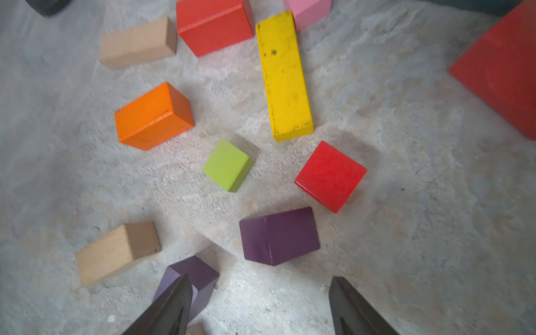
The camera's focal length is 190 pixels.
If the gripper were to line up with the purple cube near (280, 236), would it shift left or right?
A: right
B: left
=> A
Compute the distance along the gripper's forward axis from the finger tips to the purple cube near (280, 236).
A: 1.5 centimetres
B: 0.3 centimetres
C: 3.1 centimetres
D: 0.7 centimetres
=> C
